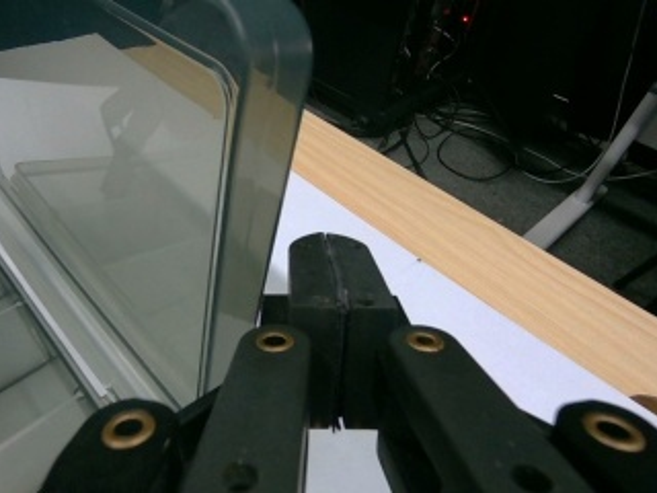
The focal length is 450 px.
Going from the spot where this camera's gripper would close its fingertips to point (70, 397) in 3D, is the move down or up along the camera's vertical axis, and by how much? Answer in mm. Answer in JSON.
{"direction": "down", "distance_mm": 57}

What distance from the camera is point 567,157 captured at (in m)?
1.660

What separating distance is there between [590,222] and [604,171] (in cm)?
15.6

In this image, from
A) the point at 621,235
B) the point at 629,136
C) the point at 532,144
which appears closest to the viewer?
the point at 629,136

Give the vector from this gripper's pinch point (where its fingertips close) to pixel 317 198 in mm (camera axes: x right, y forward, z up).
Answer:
(-6, 185, 38)

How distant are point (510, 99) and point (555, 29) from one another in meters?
0.253

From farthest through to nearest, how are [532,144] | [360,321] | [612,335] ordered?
[532,144] > [612,335] > [360,321]

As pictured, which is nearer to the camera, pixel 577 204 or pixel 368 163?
pixel 368 163

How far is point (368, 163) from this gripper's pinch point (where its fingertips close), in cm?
27.0

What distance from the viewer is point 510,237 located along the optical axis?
0.330 meters

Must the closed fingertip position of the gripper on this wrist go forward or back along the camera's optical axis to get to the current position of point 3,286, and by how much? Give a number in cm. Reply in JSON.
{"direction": "forward", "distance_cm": 8.9}

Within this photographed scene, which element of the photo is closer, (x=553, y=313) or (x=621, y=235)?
(x=553, y=313)

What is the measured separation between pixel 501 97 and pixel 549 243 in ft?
2.189

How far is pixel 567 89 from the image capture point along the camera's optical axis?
5.310ft

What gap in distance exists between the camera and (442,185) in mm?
1463

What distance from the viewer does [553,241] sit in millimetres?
1321

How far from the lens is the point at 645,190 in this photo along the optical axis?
1.600 meters

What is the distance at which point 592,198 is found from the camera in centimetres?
144.1

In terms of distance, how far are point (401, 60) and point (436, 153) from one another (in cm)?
33.2

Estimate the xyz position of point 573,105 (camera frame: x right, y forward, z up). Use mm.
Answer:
(849, 1632, 491)

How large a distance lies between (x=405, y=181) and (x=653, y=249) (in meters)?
1.352

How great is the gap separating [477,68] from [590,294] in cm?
166.6

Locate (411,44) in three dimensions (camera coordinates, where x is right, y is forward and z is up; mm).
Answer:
(275, 1525, 680)

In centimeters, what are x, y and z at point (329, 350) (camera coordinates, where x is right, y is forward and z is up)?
(0.0, 7.7, -1.8)

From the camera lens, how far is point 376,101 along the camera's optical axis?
151.0cm

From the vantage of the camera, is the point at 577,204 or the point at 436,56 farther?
the point at 436,56

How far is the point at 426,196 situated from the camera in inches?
13.77
